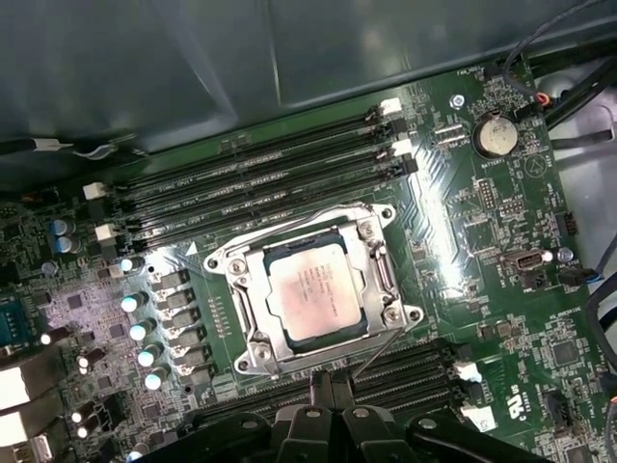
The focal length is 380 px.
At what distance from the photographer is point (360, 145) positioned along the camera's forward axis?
0.647 ft

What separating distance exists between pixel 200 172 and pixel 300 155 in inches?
2.07

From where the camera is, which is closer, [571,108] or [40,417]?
[40,417]

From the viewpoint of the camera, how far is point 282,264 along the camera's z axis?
0.638ft

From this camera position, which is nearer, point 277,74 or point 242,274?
point 277,74

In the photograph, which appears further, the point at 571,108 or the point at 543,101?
the point at 571,108

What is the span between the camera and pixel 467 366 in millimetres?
188

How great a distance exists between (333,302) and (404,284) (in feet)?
0.134

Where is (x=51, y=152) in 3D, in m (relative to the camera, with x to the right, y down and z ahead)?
(-0.109, -0.036, 0.162)

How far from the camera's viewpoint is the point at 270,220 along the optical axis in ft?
0.659

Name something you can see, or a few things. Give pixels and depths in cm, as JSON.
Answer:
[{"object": "green motherboard", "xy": [463, 242], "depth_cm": 20.6}, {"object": "cpu", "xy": [310, 292], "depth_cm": 19.5}]

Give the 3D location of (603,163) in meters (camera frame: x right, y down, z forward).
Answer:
(0.174, -0.043, 0.222)

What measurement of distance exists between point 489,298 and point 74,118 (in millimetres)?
212

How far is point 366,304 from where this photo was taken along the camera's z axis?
7.76 inches

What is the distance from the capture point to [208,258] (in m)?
0.200

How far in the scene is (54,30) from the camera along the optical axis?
0.299 ft

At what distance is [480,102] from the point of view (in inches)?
8.02

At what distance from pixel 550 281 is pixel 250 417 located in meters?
0.184
